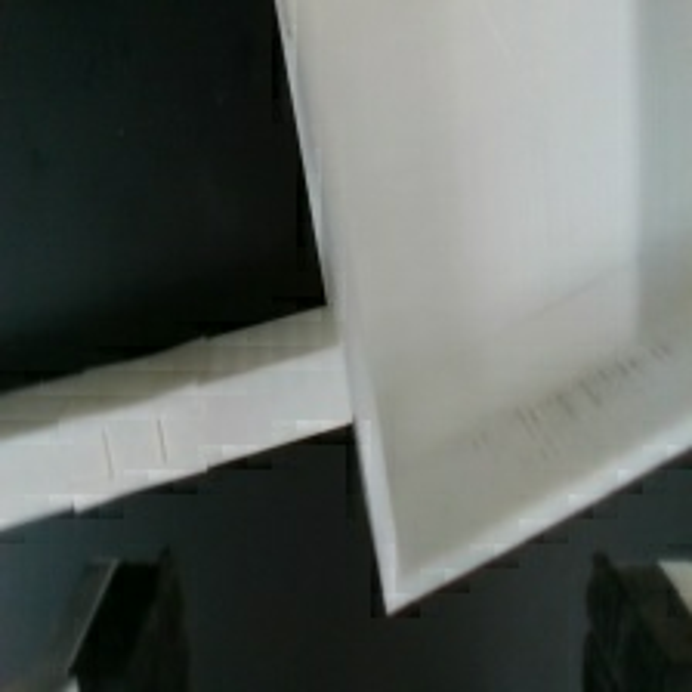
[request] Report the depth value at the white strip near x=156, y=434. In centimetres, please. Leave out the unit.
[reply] 18.6
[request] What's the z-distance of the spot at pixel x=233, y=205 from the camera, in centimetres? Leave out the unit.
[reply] 20.2
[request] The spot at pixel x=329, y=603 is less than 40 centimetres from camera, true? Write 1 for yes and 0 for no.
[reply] 1
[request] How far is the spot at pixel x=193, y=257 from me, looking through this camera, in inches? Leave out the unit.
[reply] 8.0
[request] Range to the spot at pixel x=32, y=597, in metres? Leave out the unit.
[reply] 0.220
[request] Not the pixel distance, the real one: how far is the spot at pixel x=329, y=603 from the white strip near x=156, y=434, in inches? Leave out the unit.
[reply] 4.1
